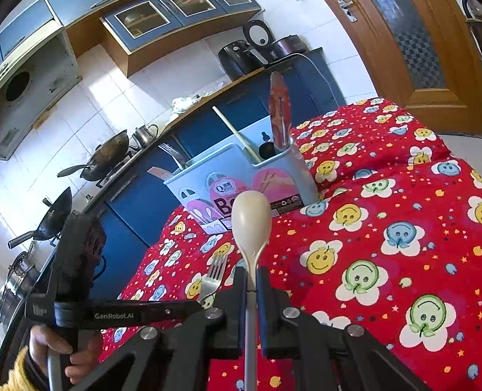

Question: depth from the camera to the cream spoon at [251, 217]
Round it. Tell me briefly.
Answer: 5in from the camera.

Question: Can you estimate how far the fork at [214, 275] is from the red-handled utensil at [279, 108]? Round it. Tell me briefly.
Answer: Just about 8in.

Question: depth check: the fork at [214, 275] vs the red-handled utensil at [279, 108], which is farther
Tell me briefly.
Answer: The fork is further.

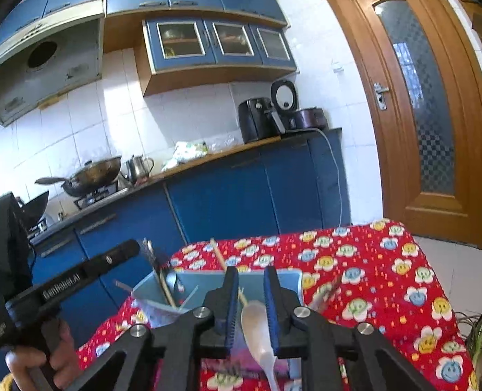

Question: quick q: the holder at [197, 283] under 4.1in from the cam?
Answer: No.

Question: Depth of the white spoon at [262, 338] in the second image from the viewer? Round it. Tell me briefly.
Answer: Close to 6in.

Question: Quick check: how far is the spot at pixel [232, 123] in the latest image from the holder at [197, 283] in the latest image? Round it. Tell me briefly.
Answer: Straight line: 55in.

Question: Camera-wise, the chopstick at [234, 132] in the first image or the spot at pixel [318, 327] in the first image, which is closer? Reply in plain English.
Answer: The spot at pixel [318, 327] in the first image, I think.

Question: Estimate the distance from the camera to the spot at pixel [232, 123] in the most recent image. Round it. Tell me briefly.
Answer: Looks like 58in.

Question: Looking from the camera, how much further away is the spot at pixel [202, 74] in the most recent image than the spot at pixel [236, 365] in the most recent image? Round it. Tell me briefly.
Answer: That's about 37in.

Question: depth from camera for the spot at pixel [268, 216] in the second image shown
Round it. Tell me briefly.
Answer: That's 41in.

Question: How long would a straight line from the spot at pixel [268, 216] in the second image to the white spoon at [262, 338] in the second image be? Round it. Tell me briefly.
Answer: About 35in apart.

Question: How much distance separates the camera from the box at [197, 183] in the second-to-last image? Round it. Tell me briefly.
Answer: Approximately 11in.

